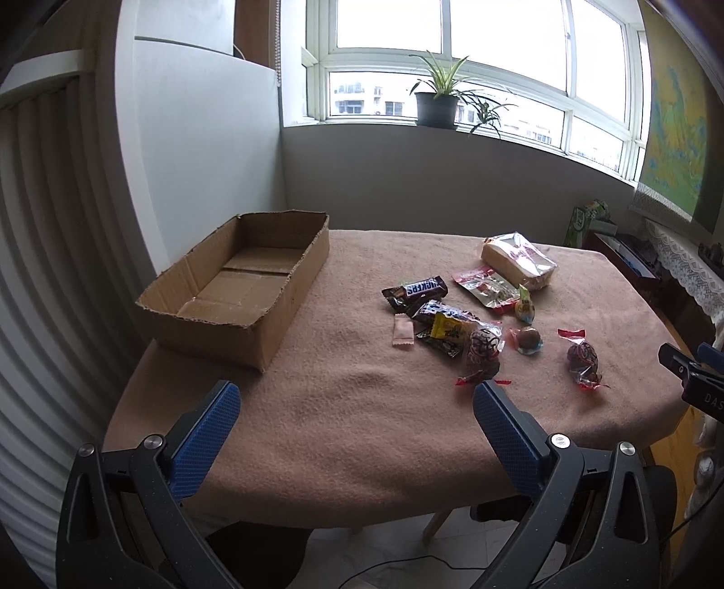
Is the open cardboard box at x=235, y=294 nearer the camera than the spot at x=351, y=160 is?
=> yep
Which object has the greater depth, the spot at x=433, y=198 or the red-edged pouch at x=486, y=285?
=> the spot at x=433, y=198
How far is the small pink sachet at x=403, y=330 from me, looking through this camera?
=> 29.6 centimeters
Is the distance from the camera to the bagged bread loaf at x=517, y=260 greater than the distance to the spot at x=366, y=247?
=> nope
Figure out the depth difference between the spot at x=392, y=277 and the closer spot at x=418, y=437
=> 18.7 centimeters
Answer this for the image: the white cabinet at x=199, y=159 closer to the camera than the spot at x=167, y=172?
=> nope
what is distance of the spot at x=308, y=169 to the camera
=> 83.8 centimeters
